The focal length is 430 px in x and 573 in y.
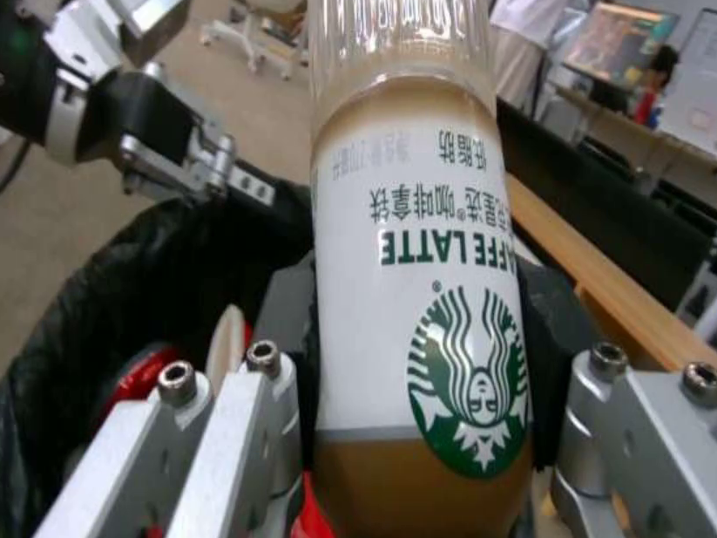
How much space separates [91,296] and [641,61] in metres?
2.837

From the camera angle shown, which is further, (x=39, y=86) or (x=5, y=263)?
(x=5, y=263)

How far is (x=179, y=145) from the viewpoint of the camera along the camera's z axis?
0.744 feet

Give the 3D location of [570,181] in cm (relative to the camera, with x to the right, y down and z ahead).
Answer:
(71.0, -22.0, 140.5)

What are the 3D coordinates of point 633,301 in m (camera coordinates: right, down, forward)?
(0.641, 0.056, 0.968)

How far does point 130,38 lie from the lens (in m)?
0.237

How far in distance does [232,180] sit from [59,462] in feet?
0.437

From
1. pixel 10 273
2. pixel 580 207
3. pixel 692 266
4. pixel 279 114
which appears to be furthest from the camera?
pixel 279 114

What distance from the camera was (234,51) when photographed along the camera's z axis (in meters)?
3.097

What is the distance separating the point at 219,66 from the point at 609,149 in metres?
2.436

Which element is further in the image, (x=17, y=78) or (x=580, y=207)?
(x=580, y=207)

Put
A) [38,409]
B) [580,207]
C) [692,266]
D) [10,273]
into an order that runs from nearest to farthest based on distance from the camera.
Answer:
[38,409] → [10,273] → [692,266] → [580,207]

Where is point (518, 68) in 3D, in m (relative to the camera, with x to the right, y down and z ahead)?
(0.807, -0.758, 2.120)

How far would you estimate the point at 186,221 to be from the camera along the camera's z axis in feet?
0.815

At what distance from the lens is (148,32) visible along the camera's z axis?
0.786ft

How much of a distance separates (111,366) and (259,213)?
0.336 ft

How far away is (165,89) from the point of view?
0.709 ft

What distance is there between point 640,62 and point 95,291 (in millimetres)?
2831

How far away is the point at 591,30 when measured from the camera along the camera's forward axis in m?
2.634

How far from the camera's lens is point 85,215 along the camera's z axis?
104.6cm

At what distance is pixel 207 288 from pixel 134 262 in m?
0.049

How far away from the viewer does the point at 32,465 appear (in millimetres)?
172
